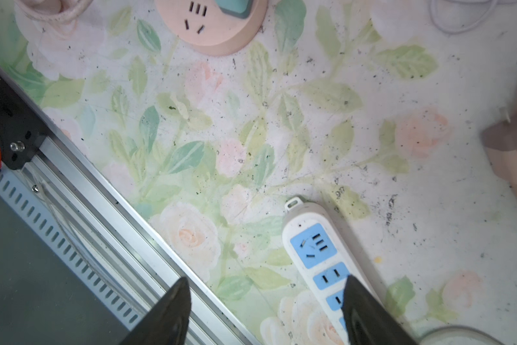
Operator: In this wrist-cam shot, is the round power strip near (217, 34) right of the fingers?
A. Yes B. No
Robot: B.
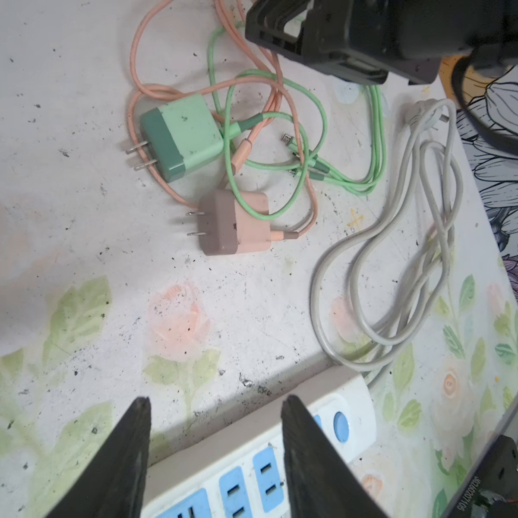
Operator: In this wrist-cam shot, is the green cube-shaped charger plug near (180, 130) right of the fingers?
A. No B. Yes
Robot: A.
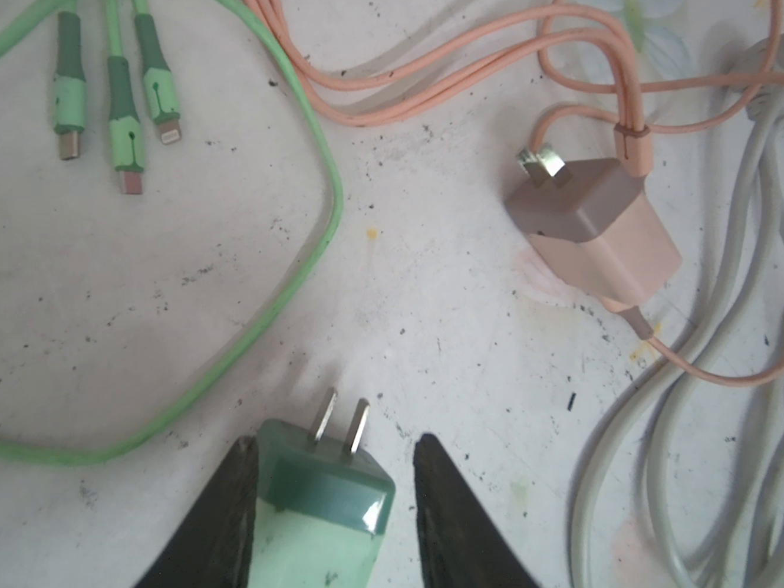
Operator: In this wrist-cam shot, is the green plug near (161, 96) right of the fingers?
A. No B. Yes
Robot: A.
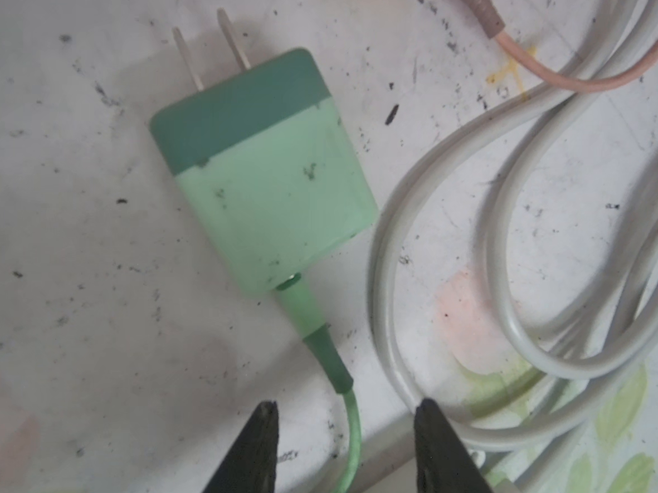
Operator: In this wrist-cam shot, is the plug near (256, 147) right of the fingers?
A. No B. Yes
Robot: A.
